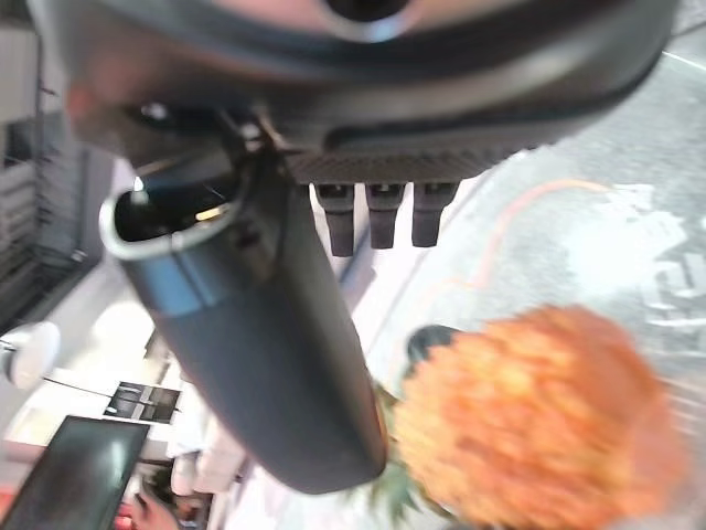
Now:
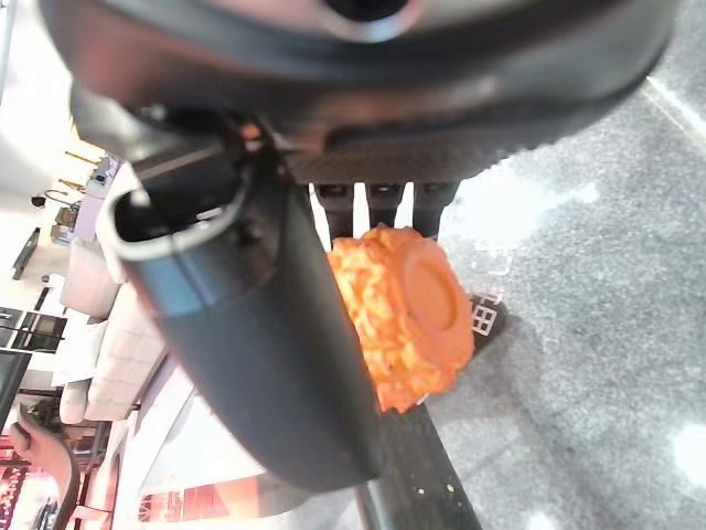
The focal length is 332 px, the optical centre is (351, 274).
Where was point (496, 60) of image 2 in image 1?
on the gripper
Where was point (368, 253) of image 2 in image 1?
[549, 342]
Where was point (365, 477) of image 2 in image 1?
on the gripper
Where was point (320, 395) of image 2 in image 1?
on the gripper
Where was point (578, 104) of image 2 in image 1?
on the gripper
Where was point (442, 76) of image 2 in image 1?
on the gripper
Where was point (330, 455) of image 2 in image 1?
on the gripper
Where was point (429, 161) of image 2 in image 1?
on the gripper
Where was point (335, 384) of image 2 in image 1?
on the gripper
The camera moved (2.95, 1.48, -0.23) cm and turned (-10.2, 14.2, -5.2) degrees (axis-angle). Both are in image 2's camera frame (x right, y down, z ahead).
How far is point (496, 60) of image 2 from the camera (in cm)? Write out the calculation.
Match in image 1: it moves with the camera, so can't triangulate
Depth by eye ≈ 4.3 cm
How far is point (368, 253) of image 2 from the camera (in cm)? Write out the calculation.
Match in image 1: (549, 342)
Lens distortion: small
Without the rotation = (549, 342) rotated by (10.2, -14.2, 5.2) degrees = (444, 290)
Disparity in x = 444 - 368 = 76 px
Pixels from centre = 444 - 351 = 93 px
Depth = (focal length × move right - pixels from centre × move ahead) / disparity = (332 × 2.95 - 93 × (-0.23)) / 76 = (979.4 - (-21.39)) / 76 = 1000.79 / 76 = 13.2 cm
